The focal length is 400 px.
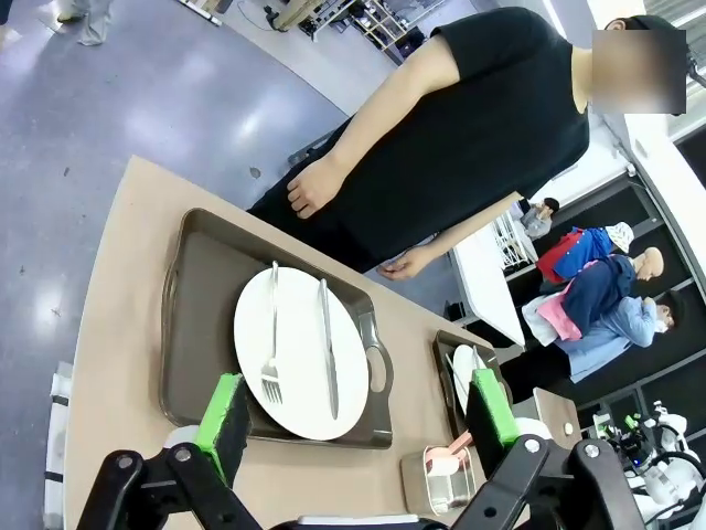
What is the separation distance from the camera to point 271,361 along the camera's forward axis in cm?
51.5

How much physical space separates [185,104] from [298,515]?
196.9 cm

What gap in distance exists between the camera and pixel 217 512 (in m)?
0.074

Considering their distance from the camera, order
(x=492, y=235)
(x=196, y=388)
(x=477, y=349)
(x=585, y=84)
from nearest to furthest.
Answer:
(x=196, y=388) < (x=585, y=84) < (x=477, y=349) < (x=492, y=235)

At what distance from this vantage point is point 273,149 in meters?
2.248

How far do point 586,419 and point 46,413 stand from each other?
4.645m

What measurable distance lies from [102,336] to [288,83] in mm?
2916

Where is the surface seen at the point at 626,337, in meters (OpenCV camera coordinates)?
(1.532, 0.368, 1.853)

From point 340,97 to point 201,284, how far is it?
3.427 meters

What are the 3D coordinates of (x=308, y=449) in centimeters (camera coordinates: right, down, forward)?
(-5.8, 23.8, 49.7)

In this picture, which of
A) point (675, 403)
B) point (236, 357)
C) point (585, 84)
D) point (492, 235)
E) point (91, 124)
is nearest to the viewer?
point (236, 357)

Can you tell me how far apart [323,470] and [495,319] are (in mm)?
1109

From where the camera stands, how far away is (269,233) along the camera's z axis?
2.084 feet

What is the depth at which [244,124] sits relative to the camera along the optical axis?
7.018 feet

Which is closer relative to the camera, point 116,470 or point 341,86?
point 116,470

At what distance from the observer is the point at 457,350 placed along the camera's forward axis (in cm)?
94.6

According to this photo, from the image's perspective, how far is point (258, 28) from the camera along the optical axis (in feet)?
9.479

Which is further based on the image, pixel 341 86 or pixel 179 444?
pixel 341 86

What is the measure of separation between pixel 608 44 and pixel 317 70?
336.0 centimetres

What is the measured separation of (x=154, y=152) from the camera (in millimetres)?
1526

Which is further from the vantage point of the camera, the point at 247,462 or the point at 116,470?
the point at 247,462

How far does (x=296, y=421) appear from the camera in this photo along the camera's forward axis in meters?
0.498

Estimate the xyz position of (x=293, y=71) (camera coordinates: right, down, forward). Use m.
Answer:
(-0.481, -1.659, 3.016)
